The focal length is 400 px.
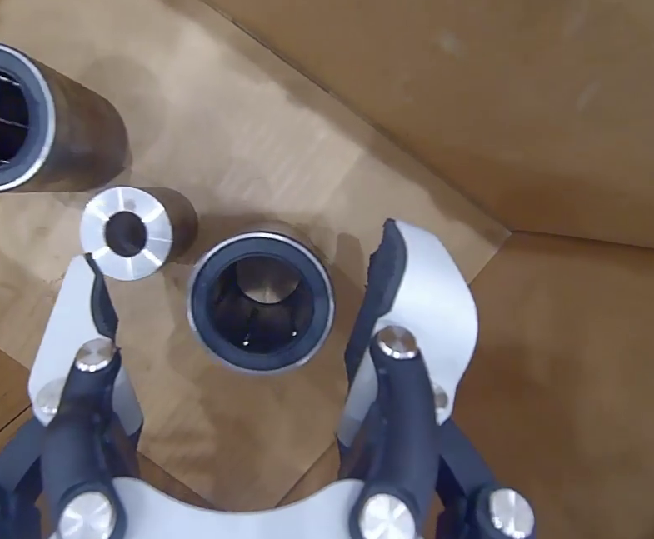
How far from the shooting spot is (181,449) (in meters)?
0.213

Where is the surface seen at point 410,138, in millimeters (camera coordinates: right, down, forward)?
(35, -58, 182)

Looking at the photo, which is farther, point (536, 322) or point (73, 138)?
point (536, 322)

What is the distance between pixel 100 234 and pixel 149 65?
9.3 cm

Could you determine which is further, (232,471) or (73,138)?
(232,471)

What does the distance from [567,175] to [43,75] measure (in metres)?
0.170

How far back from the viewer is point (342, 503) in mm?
63

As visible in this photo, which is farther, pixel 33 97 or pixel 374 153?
pixel 374 153

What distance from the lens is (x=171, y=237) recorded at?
149 mm

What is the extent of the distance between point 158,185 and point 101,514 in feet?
0.541

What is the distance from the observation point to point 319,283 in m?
0.140

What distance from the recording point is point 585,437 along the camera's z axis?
114 millimetres

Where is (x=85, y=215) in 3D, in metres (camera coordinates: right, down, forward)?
(-0.097, -0.021, 0.142)

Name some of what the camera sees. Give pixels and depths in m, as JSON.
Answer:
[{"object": "middle-sized cylinder", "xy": [261, 304], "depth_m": 0.198}]

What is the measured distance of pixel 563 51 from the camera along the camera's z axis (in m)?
0.081

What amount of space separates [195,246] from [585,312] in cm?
16.3

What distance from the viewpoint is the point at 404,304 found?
9.5cm

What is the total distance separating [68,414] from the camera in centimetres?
6.6
